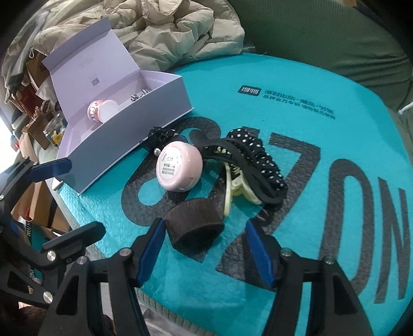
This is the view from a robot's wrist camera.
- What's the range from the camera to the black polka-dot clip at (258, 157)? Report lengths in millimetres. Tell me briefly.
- Somewhere near 145 millimeters.
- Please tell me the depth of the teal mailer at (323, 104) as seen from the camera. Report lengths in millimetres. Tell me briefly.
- Looks like 215 millimeters.
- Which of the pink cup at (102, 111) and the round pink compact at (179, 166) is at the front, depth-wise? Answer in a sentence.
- I'd say the round pink compact.
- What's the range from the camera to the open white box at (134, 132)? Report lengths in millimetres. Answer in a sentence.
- That's 193 millimeters.
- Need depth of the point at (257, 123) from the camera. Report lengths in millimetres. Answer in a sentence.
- I'd say 203 millimeters.
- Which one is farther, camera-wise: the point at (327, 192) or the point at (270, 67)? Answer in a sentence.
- The point at (270, 67) is deeper.
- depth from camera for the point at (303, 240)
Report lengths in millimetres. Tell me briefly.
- Somewhere near 117 millimeters.
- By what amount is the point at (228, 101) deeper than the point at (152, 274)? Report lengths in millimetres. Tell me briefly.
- Close to 122 millimeters.
